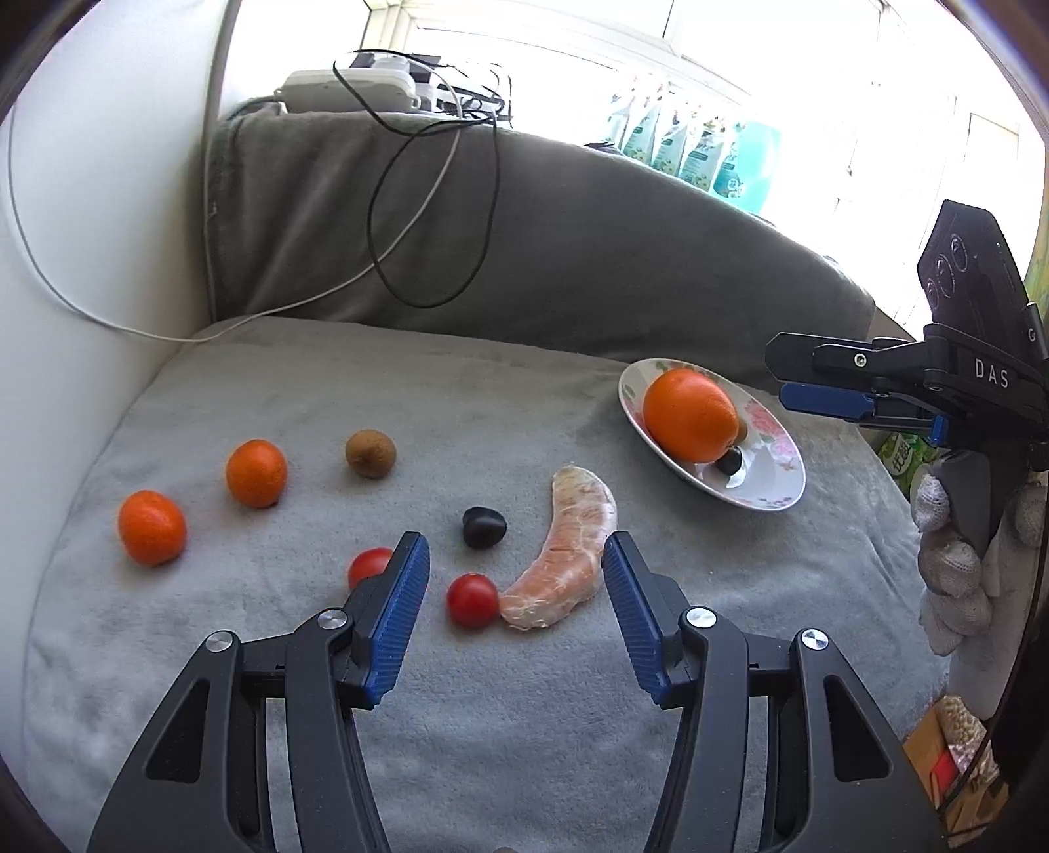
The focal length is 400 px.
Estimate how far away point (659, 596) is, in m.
0.081
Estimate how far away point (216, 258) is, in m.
0.266
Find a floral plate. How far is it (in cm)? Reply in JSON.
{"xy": [779, 489], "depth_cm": 26.8}
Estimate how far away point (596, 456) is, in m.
0.280
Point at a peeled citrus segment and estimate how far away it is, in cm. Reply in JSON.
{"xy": [573, 551], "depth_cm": 19.5}
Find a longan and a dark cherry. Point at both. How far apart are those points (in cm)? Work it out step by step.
Longan: pixel (370, 452), depth ≈ 21.1 cm
Dark cherry: pixel (483, 527), depth ≈ 20.3 cm
Offset in the image plane ≈ 7.4 cm
Depth offset = 21.1 − 20.3 = 0.8 cm
Straight-line distance = √(offset in the image plane² + depth offset²) = √(7.4² + 0.8²) = 7.4 cm
